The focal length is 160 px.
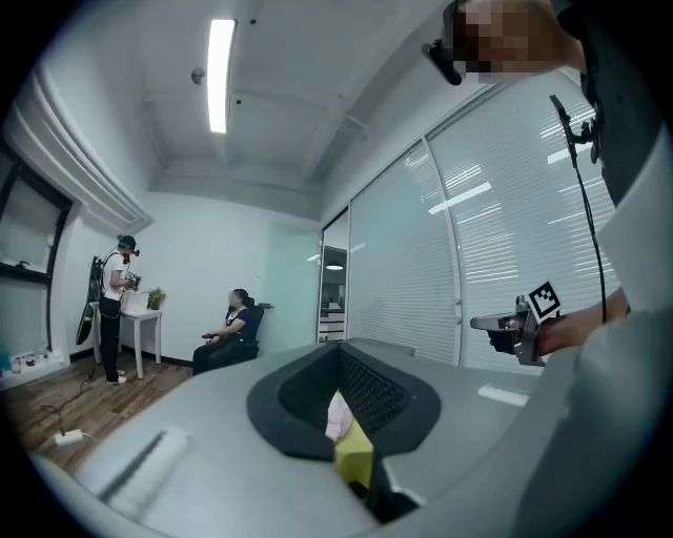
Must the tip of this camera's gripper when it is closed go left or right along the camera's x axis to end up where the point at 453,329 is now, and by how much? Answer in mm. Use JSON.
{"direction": "right", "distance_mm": 621}

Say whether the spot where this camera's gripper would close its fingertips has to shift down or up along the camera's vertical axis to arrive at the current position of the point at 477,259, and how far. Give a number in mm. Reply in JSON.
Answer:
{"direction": "up", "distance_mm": 97}

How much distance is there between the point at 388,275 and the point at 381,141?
1.544 meters

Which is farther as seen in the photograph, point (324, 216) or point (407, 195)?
point (324, 216)

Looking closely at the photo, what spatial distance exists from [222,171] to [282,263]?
2.072 m

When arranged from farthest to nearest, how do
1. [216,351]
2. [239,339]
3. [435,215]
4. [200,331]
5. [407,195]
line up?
[200,331], [239,339], [216,351], [407,195], [435,215]

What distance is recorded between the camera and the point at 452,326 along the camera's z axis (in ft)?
2.364

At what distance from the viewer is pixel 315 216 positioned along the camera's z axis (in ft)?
9.509

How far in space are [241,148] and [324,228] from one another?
2.122m

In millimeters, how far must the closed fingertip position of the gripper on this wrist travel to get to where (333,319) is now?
3019

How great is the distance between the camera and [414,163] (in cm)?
108.0

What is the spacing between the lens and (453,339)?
69.6 centimetres

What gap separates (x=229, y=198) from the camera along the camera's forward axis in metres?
2.262

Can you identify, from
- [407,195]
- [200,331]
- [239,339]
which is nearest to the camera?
[407,195]

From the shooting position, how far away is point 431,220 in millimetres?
931

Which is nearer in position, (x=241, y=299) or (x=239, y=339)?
(x=239, y=339)

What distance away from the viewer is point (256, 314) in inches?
73.25

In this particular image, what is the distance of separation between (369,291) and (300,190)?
97.23 inches

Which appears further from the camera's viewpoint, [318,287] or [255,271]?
[318,287]

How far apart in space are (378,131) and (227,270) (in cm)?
276.3

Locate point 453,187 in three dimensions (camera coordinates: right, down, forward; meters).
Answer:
(0.721, -0.495, 0.790)

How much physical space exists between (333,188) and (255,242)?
61.87 inches

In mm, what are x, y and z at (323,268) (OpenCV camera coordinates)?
(-233, 17, 2723)

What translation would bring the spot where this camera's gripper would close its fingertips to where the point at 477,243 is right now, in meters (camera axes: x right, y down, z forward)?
(0.724, -0.180, 0.551)

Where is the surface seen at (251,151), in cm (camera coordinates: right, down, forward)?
(-153.0, -208.9, 228.5)

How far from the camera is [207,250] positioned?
196.4 cm

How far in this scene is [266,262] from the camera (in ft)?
7.606
